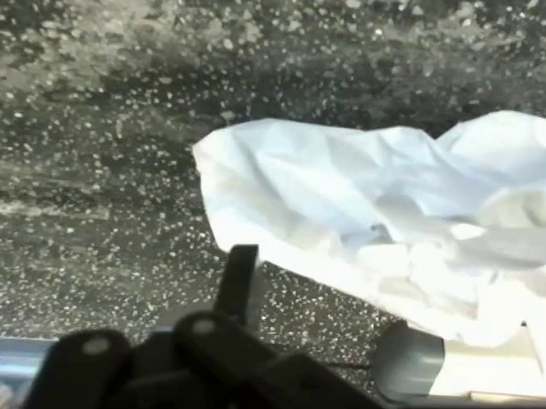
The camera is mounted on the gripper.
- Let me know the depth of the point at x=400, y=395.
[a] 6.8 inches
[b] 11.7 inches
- [b]
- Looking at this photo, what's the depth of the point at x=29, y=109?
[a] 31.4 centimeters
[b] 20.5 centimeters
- [b]
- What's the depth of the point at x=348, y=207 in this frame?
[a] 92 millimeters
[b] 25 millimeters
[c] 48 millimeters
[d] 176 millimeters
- [d]
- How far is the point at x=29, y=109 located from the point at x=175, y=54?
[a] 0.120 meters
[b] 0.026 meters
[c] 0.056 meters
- [c]
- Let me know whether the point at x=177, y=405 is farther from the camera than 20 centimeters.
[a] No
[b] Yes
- [a]
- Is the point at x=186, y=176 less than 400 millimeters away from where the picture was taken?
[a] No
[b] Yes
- [b]
